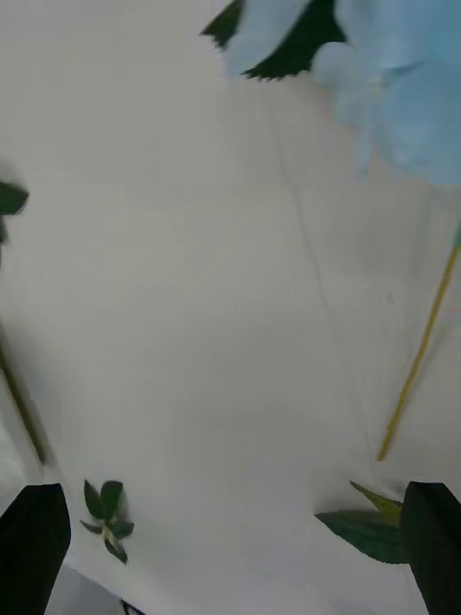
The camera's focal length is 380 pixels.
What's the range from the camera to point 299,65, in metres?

around 0.183 metres

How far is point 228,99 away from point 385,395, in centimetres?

around 19.0 centimetres

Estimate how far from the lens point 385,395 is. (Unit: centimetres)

around 21.2 centimetres

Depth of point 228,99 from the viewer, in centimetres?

around 21.4 centimetres

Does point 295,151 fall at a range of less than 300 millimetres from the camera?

yes

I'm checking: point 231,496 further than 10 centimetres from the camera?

yes

